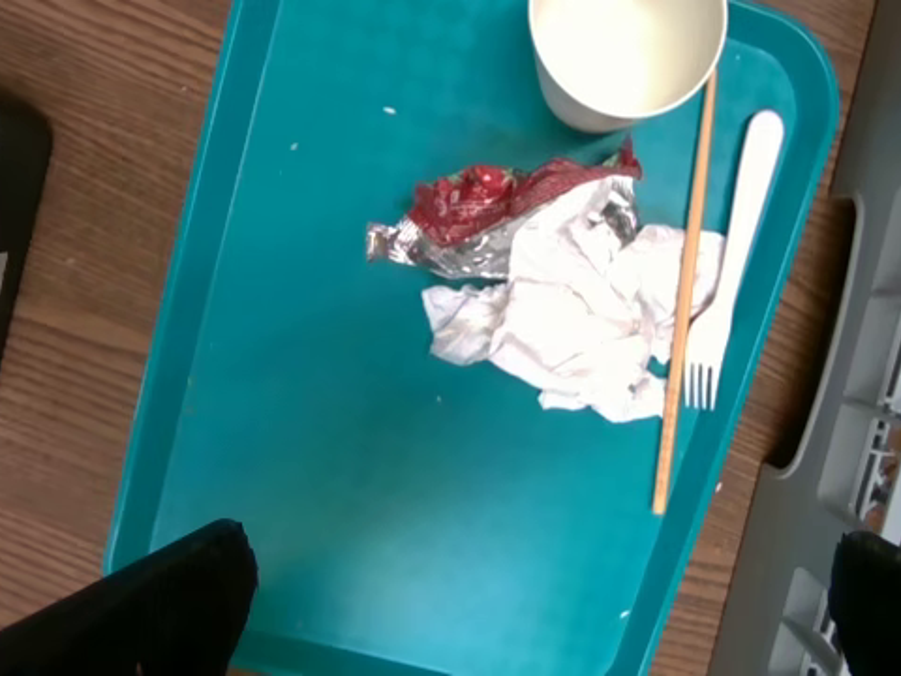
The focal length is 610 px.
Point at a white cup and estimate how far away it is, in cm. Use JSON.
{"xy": [627, 46], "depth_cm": 23.9}
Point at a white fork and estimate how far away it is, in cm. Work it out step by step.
Pixel: (746, 224)
Opposite edges: (692, 406), (769, 111)
Size in pixels = sqrt((769 - 692)^2 + (406 - 111)^2) = 305 px
Physical size ≈ 16.0 cm
Depth = focal length * physical size / size in pixels = 610 * 16.0 / 305 = 32.0 cm
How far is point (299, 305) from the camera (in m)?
0.316
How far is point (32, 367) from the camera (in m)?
0.314
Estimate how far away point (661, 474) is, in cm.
34.1
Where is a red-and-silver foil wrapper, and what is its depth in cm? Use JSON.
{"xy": [496, 198], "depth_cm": 27.6}
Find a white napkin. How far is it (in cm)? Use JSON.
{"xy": [562, 308], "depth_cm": 29.2}
